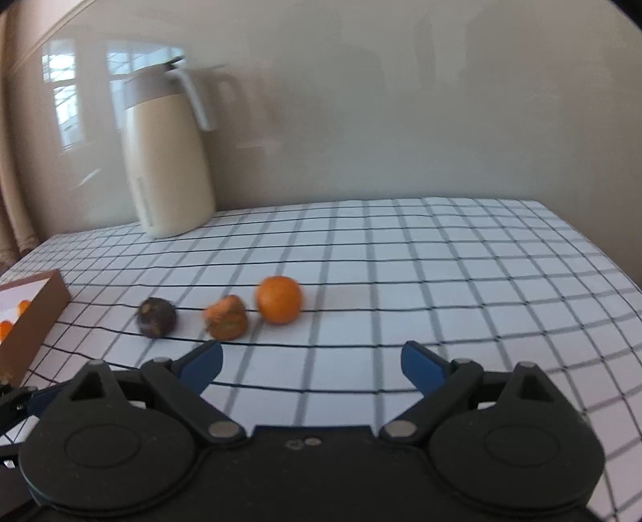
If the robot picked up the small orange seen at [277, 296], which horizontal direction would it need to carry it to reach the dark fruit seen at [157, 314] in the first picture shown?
left
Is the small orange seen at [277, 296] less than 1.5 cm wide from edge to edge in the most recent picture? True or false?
false
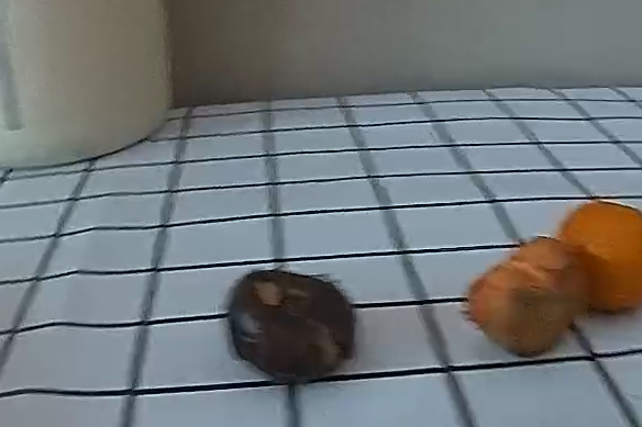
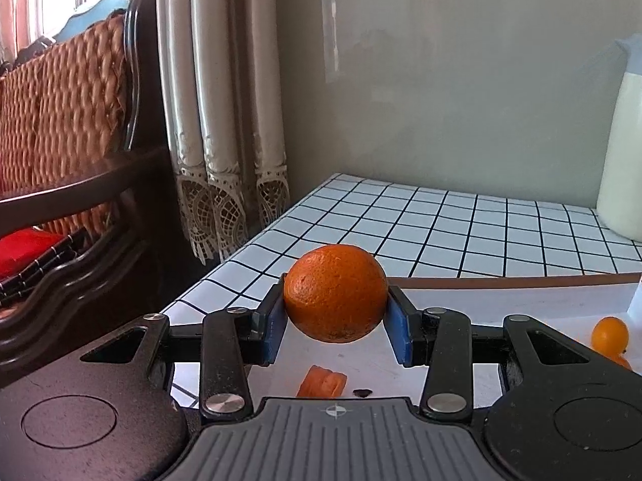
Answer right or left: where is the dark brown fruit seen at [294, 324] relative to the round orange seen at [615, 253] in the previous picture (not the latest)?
left
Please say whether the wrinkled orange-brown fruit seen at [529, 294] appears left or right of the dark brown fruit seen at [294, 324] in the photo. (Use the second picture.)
right
